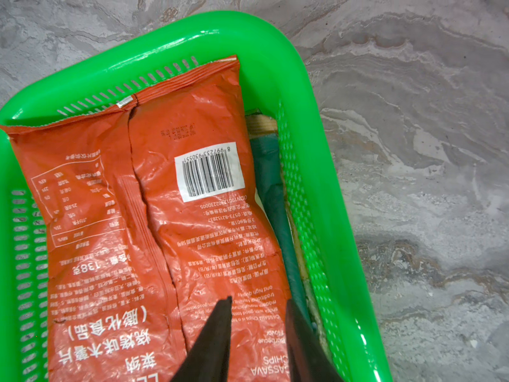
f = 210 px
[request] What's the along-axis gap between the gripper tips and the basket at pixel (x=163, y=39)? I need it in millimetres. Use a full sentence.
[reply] Ignoring sideways offset, the basket at pixel (x=163, y=39) is ahead of the fingertips along the gripper's pointing direction by 114 mm.
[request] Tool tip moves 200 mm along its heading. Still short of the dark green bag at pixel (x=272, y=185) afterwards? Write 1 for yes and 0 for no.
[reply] 0
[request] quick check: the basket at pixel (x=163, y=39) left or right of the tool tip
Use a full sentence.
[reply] Aligning the TCP with the basket at pixel (x=163, y=39) requires a shift to the left.
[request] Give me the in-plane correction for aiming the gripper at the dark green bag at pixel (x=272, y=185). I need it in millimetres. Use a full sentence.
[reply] Pointing the fingers straight at the dark green bag at pixel (x=272, y=185) calls for a shift of 10 mm to the right and 11 mm up.
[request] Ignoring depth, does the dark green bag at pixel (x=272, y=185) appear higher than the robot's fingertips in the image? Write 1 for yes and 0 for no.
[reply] 1.
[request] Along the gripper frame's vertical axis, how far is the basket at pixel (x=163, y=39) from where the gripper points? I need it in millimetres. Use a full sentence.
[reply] The up/down move of the end effector in its own frame that lines it up with the basket at pixel (x=163, y=39) is 108 mm up.
